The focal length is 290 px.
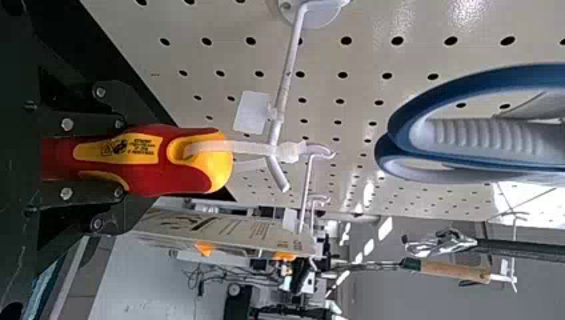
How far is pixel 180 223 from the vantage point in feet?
0.84

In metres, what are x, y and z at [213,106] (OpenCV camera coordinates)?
(-0.060, -0.046, 0.249)

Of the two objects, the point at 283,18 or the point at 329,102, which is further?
the point at 329,102

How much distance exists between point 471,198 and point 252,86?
32.8cm

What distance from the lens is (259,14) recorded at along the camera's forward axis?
0.16m

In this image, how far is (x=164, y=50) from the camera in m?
0.20

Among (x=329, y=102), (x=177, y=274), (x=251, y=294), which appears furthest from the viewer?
(x=251, y=294)

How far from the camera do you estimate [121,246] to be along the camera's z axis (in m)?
1.73

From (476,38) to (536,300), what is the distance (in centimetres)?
343.8

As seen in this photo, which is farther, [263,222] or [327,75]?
[263,222]

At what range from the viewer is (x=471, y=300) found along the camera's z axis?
2.77 meters

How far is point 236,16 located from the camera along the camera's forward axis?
0.17m

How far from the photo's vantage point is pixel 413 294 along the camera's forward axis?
10.099 feet

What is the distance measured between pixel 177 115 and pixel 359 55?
0.566 feet

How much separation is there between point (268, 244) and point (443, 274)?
30.0 centimetres

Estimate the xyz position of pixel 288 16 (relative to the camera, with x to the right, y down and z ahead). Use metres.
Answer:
(0.003, -0.078, 0.158)

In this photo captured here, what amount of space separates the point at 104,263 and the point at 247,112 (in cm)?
186.0

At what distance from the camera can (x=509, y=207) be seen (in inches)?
15.67

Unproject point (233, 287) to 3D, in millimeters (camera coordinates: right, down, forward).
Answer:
(-541, 1419, 3173)

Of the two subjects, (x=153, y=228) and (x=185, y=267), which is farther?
(x=185, y=267)

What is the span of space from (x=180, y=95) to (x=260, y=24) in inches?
4.17

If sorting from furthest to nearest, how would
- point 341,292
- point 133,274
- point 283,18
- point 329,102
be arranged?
point 341,292 → point 133,274 → point 329,102 → point 283,18

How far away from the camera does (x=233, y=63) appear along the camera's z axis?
0.655 ft
